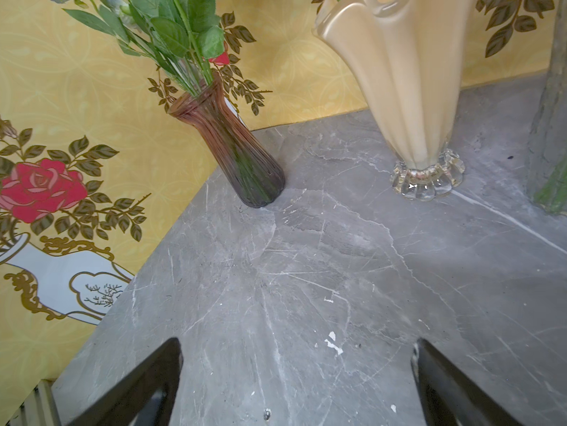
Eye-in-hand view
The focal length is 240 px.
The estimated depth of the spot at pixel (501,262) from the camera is 22.9 cm.
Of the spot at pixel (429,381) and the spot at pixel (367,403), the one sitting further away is the spot at pixel (367,403).
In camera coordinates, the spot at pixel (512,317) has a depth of 20.1 cm.
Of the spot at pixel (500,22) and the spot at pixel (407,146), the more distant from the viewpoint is the spot at pixel (500,22).
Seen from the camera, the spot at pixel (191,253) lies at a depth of 51.8 cm.
